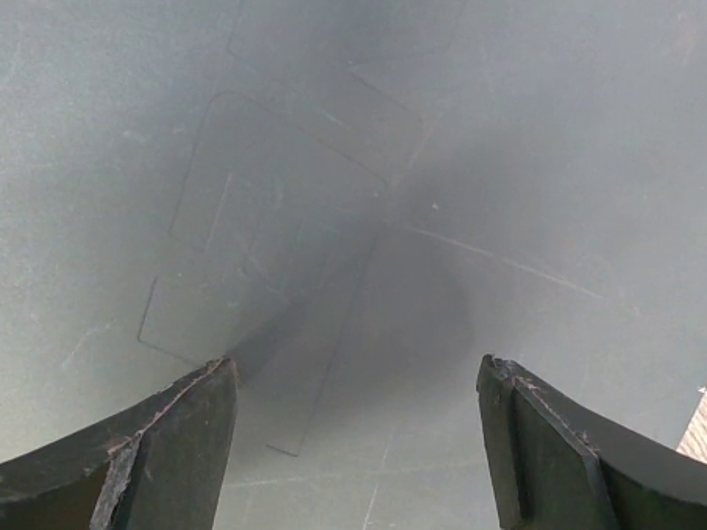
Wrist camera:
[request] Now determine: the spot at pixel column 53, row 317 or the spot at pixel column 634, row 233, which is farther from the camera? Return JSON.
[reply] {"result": "spot at pixel column 634, row 233"}
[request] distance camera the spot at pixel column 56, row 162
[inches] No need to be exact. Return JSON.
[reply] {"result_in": 5}
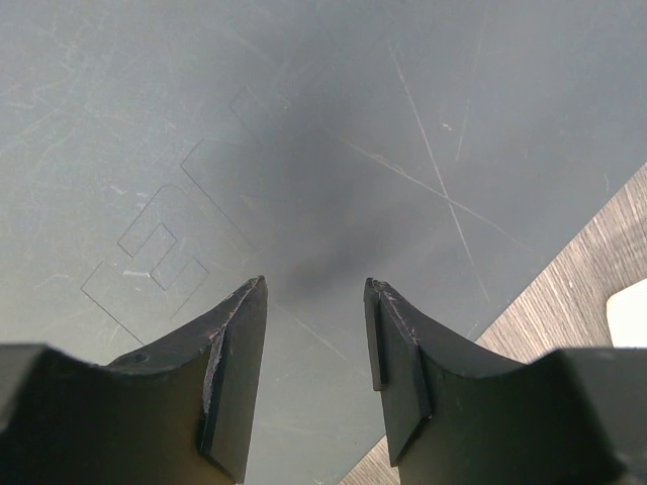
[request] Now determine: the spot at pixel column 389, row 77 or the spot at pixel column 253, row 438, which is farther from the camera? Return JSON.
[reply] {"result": "spot at pixel column 253, row 438"}
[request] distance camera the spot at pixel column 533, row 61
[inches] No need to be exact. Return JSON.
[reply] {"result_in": 7}
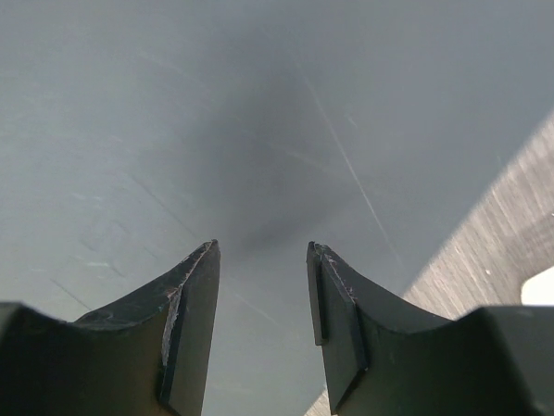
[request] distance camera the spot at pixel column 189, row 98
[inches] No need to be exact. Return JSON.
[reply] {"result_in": 7}
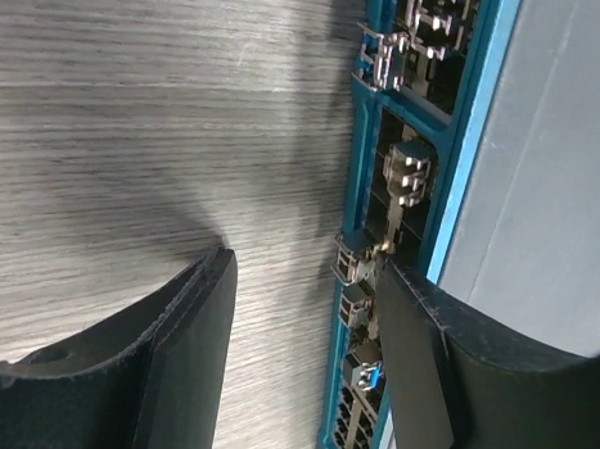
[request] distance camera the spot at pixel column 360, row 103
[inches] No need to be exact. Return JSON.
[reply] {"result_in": 5}
